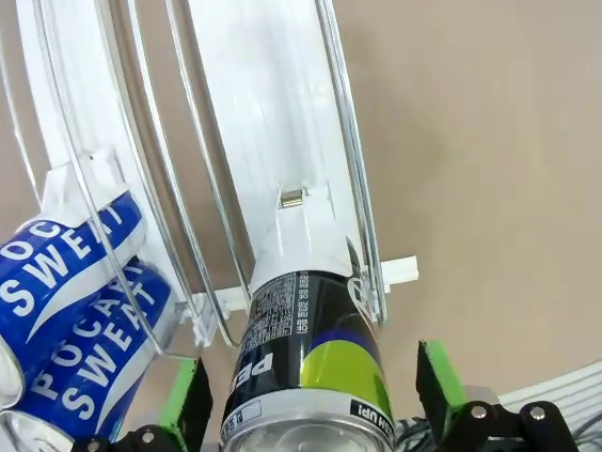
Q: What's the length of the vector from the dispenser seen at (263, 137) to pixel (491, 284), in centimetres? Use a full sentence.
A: The 3D distance between the dispenser seen at (263, 137) and pixel (491, 284) comes to 18.0 centimetres.
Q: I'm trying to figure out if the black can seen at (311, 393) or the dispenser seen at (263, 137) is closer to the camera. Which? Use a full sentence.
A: When the black can seen at (311, 393) and the dispenser seen at (263, 137) are compared by distance to the camera, the closer is the black can.
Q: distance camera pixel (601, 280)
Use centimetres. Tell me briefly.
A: The range from the camera to pixel (601, 280) is 24.0 centimetres.
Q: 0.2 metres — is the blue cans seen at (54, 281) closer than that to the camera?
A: Yep
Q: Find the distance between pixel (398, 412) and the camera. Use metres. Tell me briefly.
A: The range from the camera to pixel (398, 412) is 0.290 metres.
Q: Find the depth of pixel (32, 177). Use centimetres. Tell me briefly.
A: Pixel (32, 177) lies at roughly 22.0 centimetres from the camera.
